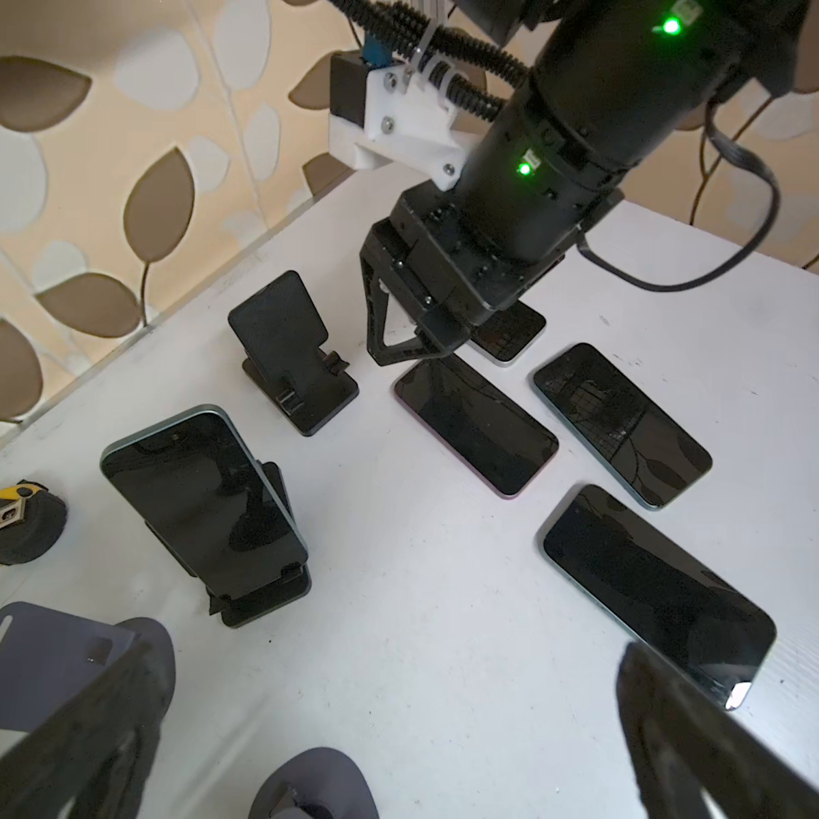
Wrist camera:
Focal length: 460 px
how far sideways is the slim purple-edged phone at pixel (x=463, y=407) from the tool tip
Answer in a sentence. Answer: The lateral offset of the slim purple-edged phone at pixel (x=463, y=407) from the gripper fingertips is 6.9 cm to the right.
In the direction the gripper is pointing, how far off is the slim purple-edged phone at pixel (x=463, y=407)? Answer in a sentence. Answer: Along where the gripper points, the separation between its tips and the slim purple-edged phone at pixel (x=463, y=407) is 30.8 cm.
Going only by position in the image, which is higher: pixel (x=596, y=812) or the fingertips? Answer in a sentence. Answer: The fingertips are higher in the image.
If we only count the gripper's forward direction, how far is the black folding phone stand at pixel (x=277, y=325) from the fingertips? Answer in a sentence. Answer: Along where the gripper points, the separation between its tips and the black folding phone stand at pixel (x=277, y=325) is 30.7 cm.
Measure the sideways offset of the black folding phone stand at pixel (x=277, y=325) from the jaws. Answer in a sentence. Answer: Compared with the fingertips, the black folding phone stand at pixel (x=277, y=325) sits off to the side by 9.1 cm to the left.
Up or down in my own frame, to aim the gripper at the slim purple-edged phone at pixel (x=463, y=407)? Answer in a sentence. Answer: In the gripper's own frame, the vertical direction toward the slim purple-edged phone at pixel (x=463, y=407) is down.
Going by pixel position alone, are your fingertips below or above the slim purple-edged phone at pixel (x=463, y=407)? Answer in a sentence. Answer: The fingertips appear below the slim purple-edged phone at pixel (x=463, y=407) in the shot.
